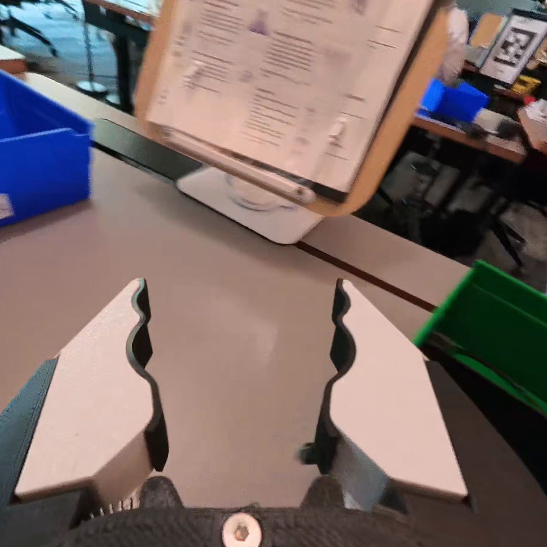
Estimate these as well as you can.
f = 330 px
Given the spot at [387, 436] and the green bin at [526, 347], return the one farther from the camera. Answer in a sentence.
The green bin at [526, 347], it's more distant.

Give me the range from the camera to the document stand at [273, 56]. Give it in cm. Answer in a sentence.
That's 41.7cm.

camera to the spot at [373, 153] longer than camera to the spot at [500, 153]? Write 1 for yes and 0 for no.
0

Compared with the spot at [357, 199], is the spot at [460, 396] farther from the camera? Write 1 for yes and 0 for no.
0

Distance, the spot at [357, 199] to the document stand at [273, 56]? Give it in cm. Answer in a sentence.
They're about 19.4cm apart.

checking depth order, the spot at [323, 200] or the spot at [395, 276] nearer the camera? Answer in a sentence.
I'd say the spot at [323, 200].

